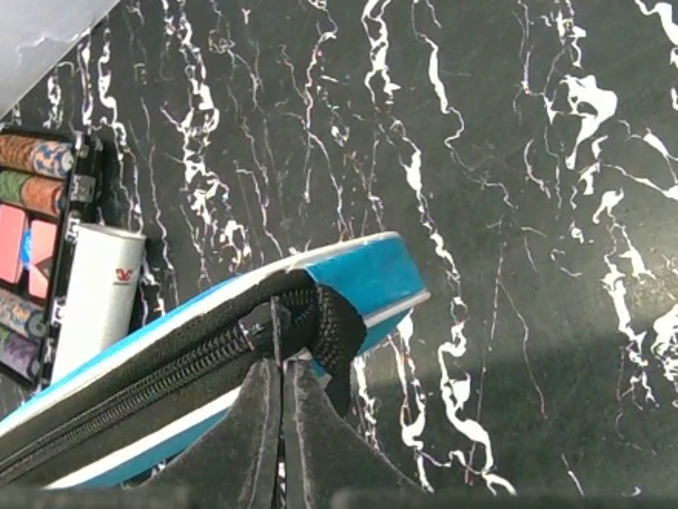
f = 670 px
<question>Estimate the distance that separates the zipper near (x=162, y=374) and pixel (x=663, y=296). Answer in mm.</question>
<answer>309mm</answer>
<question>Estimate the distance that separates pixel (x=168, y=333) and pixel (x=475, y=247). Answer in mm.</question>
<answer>310mm</answer>
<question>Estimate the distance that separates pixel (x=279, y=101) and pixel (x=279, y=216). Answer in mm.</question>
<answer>100mm</answer>
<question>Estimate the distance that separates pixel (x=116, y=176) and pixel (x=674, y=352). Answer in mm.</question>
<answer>565mm</answer>
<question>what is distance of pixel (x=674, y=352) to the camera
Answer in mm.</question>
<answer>377mm</answer>
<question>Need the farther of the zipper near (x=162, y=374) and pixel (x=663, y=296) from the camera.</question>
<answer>pixel (x=663, y=296)</answer>
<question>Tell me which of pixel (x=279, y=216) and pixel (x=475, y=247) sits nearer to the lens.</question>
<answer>pixel (x=475, y=247)</answer>
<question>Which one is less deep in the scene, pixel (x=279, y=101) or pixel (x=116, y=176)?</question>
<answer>pixel (x=279, y=101)</answer>
